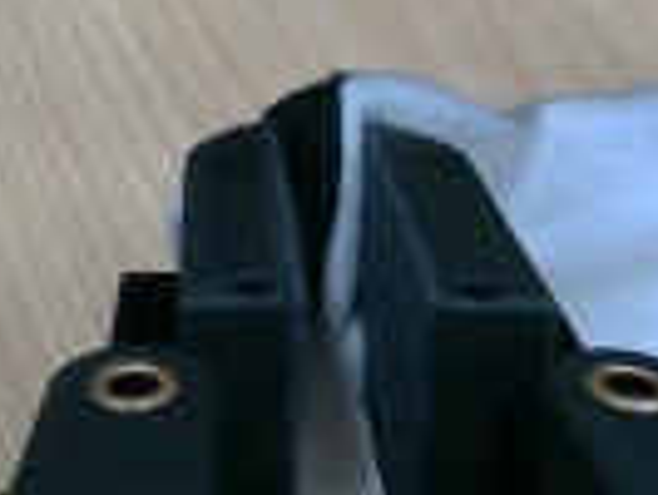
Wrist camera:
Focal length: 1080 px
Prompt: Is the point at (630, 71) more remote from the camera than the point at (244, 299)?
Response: Yes.

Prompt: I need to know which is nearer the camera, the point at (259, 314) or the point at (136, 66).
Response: The point at (259, 314) is nearer.

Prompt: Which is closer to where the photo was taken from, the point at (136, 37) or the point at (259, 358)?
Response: The point at (259, 358), it seems.

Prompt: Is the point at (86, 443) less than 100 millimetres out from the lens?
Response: Yes.

